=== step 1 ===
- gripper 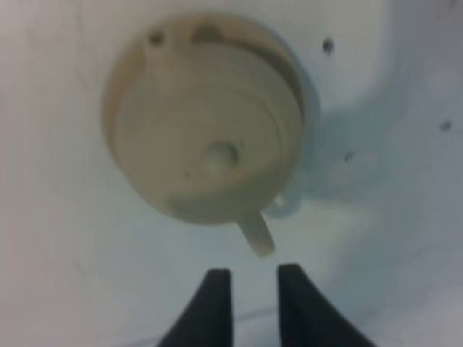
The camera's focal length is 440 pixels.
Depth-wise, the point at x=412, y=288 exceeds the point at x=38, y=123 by 8.0 centimeters.
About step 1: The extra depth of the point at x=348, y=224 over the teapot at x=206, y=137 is 10.5 centimeters.
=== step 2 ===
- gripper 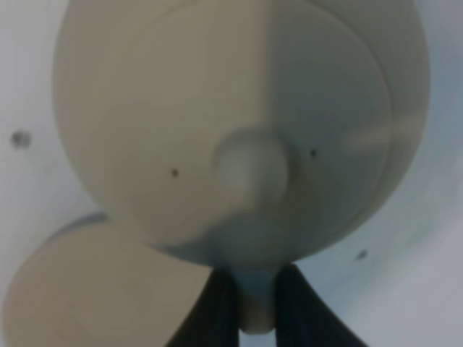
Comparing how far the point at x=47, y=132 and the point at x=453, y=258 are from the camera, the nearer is the point at x=47, y=132.
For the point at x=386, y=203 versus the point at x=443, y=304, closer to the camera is the point at x=386, y=203.
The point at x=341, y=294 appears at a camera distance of 29.1 centimeters.
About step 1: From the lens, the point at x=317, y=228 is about 28.7 centimeters away.
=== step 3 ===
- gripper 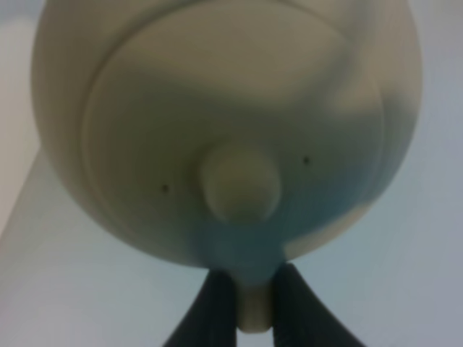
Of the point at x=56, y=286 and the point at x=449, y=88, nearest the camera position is the point at x=449, y=88.
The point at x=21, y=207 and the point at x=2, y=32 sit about 18.0 centimeters from each other.
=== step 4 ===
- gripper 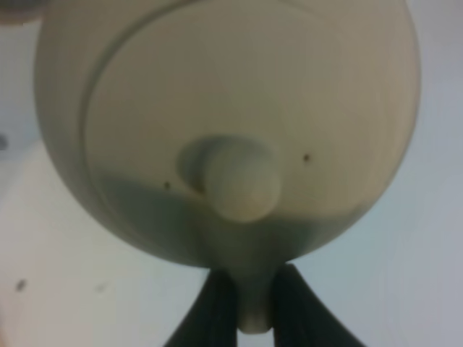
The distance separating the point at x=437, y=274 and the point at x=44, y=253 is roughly 42.0 centimeters.
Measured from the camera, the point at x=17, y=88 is 18.5 centimeters away.
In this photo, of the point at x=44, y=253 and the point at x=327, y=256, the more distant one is the point at x=327, y=256.
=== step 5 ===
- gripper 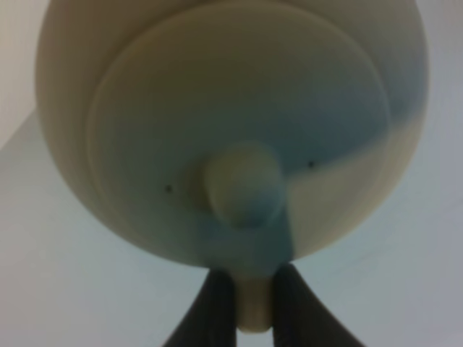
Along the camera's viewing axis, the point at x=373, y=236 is 38.6 centimeters out.
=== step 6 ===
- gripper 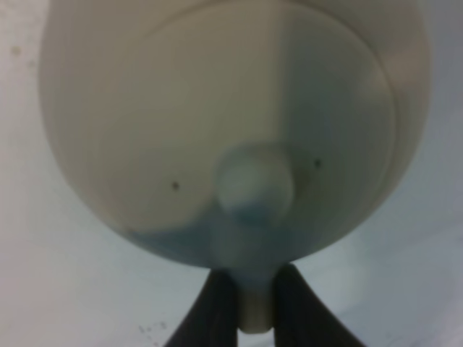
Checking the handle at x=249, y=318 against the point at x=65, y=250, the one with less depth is the handle at x=249, y=318.
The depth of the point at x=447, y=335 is 24.0 centimeters.
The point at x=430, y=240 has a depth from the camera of 20.4 centimeters.
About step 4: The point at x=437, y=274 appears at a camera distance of 49.5 centimeters.
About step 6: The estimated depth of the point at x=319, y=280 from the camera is 20.2 centimeters.
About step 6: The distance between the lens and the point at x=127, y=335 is 19.5 centimeters.
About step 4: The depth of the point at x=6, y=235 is 21.2 centimeters.
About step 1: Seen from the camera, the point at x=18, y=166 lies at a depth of 24.5 centimeters.
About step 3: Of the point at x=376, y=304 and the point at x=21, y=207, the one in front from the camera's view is the point at x=376, y=304.
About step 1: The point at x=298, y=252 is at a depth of 29.3 centimeters.
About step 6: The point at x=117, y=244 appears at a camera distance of 17.2 centimeters.
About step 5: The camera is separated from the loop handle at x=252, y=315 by 11.2 centimeters.
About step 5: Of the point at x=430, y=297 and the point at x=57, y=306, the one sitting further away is the point at x=57, y=306.
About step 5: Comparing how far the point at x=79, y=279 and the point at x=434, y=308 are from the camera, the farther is the point at x=79, y=279.
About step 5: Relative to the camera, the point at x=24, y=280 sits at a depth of 52.5 centimeters.
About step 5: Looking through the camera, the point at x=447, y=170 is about 33.7 centimeters away.
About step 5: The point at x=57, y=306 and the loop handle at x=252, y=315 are 47.4 centimeters apart.
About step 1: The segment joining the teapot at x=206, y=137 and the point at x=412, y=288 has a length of 21.7 centimeters.
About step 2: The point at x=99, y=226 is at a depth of 22.7 centimeters.
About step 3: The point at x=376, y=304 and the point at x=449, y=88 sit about 15.2 centimeters from each other.
